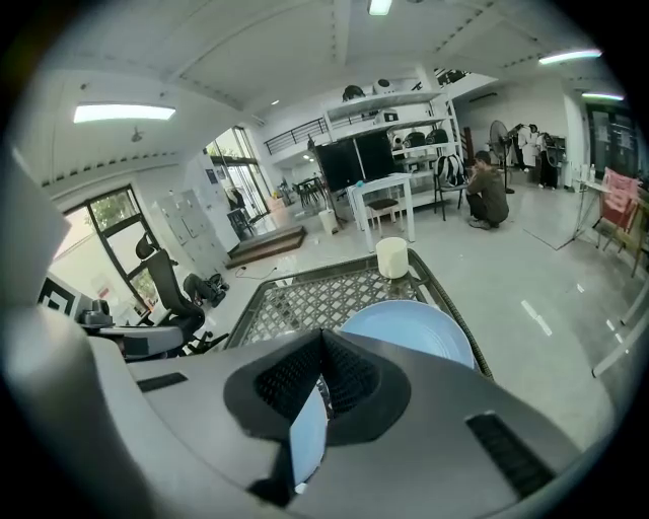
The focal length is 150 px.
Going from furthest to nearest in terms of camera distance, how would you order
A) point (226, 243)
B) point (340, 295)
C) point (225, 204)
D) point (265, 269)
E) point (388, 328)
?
point (225, 204) > point (226, 243) > point (265, 269) > point (340, 295) > point (388, 328)

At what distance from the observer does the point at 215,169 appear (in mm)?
3475

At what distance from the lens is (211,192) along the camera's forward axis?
324.5 cm

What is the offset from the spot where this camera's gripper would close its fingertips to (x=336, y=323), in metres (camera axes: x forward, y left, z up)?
(0.258, -0.033, -0.117)

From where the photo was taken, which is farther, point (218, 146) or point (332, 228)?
point (218, 146)

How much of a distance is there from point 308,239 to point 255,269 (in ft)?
3.519

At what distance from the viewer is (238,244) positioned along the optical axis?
3.434 m

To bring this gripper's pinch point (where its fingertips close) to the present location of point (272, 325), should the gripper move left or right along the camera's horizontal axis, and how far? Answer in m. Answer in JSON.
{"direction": "left", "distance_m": 0.152}

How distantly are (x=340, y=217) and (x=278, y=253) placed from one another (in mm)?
1370

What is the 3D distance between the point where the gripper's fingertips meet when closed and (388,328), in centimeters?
25.0

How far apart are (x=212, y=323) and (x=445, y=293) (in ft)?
7.222

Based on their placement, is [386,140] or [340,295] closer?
[340,295]

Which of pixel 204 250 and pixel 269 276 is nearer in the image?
pixel 269 276

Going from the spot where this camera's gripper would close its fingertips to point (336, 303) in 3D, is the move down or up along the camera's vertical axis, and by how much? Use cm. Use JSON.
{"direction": "down", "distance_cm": 8.2}

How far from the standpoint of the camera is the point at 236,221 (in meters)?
3.883

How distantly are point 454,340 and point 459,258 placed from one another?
140.7cm

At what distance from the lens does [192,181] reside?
267.8cm

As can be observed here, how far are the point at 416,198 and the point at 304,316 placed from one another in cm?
270.1

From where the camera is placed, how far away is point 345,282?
485mm

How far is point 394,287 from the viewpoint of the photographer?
0.396 meters

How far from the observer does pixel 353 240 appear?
2162 millimetres

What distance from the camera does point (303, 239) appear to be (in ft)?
9.244

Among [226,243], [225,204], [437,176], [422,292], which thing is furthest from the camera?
[225,204]

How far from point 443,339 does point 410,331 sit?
0.219 feet

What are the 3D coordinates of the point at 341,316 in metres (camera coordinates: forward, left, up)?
(0.378, -0.040, -0.157)

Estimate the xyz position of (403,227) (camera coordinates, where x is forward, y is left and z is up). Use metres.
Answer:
(1.929, -1.051, 0.389)

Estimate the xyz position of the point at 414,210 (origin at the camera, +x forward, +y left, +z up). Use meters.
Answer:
(2.348, -1.516, 0.786)
